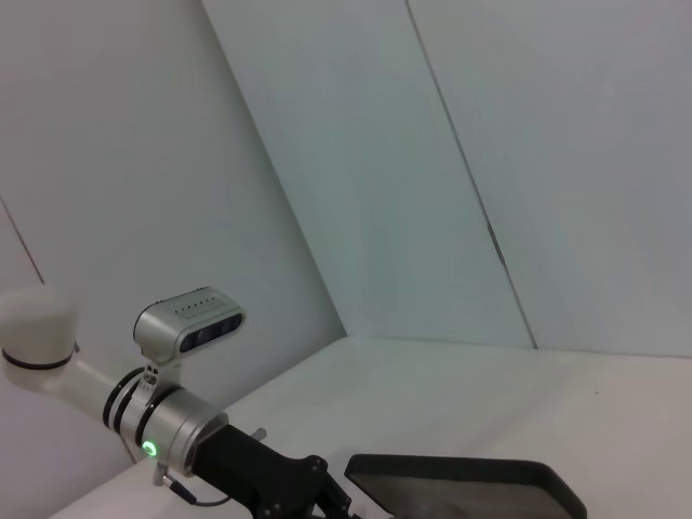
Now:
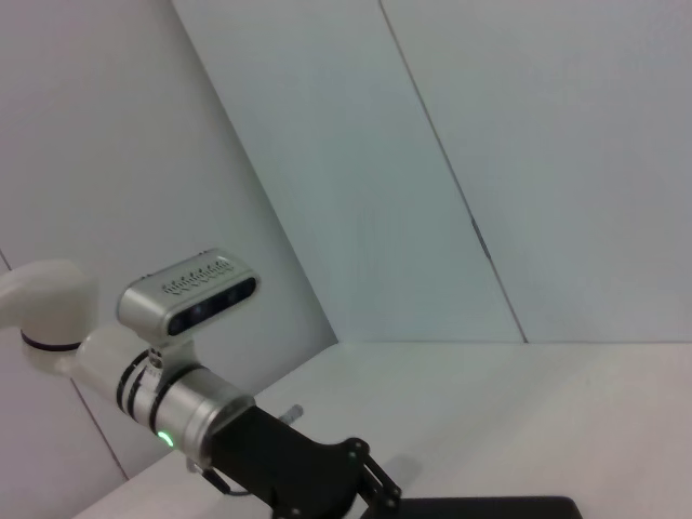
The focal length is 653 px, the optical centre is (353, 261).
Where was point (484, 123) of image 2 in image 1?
[506, 131]
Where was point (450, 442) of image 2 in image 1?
[457, 446]
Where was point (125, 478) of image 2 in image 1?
[133, 462]
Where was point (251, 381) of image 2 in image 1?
[259, 372]
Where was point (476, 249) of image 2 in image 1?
[490, 254]
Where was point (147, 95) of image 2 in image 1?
[169, 84]
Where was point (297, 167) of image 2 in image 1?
[315, 162]
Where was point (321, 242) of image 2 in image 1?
[335, 238]
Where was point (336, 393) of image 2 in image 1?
[345, 388]
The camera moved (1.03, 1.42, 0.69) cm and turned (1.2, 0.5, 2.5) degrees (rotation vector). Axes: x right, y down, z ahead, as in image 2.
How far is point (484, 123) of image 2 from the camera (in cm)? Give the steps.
Same point in image 1: (506, 131)
Lens distortion: small
Corrected for the turn = (506, 131) rotated by (-1.2, -0.5, -2.5) degrees = (494, 139)
Shift in y = 139 - 123 = 16 px
Pixels from centre = 139 - 261 = -122 px
Depth = (focal length * move down - pixels from centre * move ahead) / shift = (653 * 1.42 - (-122) * 0.69) / 16 = (927.26 - (-84.18)) / 16 = 1011.44 / 16 = 63.2 cm
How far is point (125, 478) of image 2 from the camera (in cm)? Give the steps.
Same point in image 1: (133, 462)
Lens distortion: small
Corrected for the turn = (133, 462) rotated by (-1.2, -0.5, -2.5) degrees = (134, 487)
Shift in x = 134 - 125 = 9 px, too small to triangulate
Depth ≈ 91.3 cm
